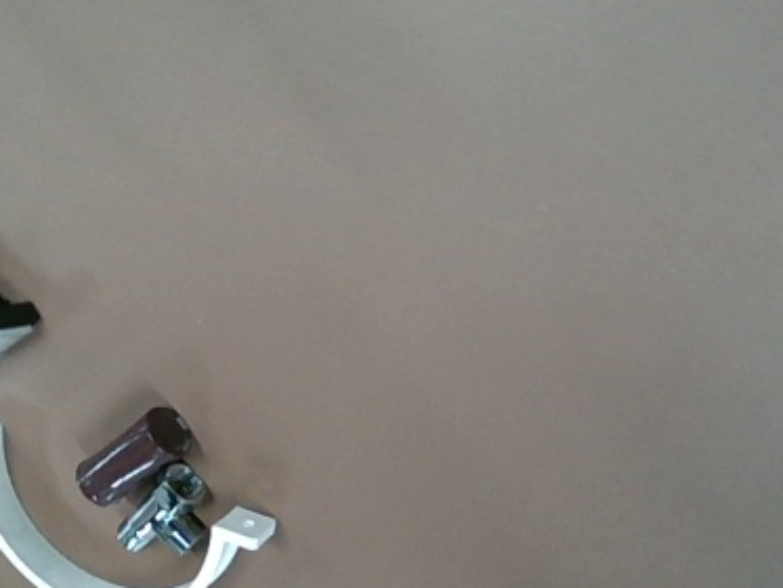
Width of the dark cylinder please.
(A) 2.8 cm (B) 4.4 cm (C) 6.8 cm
(A) 2.8 cm
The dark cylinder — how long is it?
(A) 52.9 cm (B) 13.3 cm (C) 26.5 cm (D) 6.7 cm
(D) 6.7 cm
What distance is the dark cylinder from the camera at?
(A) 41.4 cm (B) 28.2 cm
(A) 41.4 cm
